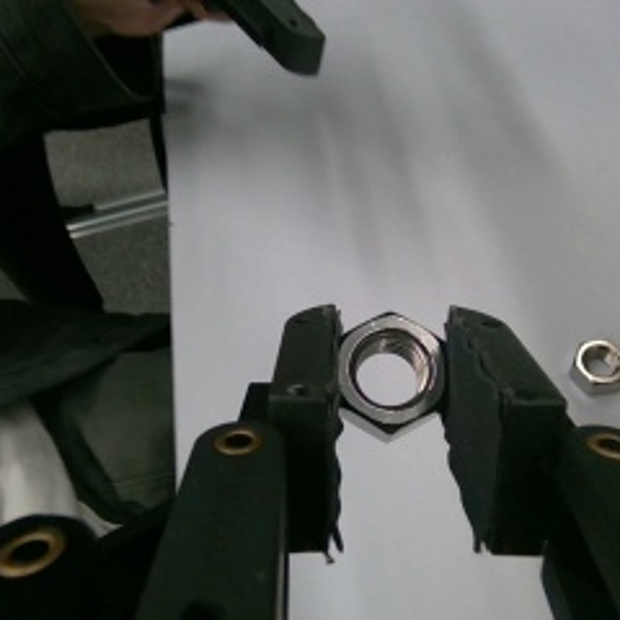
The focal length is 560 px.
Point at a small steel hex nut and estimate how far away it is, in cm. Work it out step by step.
Position in the image: (600, 365)
Edges: (589, 390), (612, 344)
Span in pixels = √((612 - 589)² + (390 - 344)²) = 51 px
Actual span ≈ 2.3 cm
Distance = focal length · actual span / span in pixels = 560 · 2.3 / 51 = 25.3 cm
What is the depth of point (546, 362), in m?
0.253
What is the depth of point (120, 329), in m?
0.431
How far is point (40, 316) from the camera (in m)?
0.433
